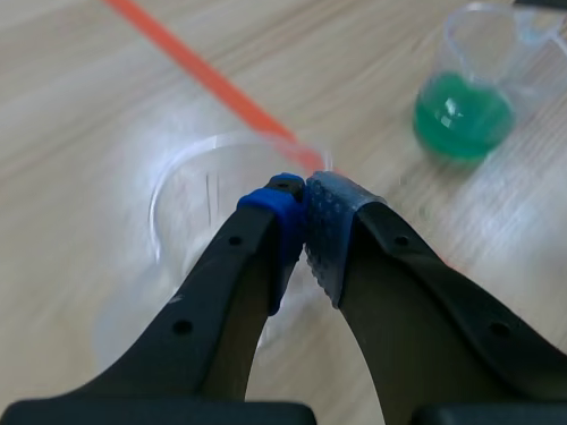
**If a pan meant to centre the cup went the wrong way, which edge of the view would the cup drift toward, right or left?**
Right

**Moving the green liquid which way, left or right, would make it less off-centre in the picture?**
Left

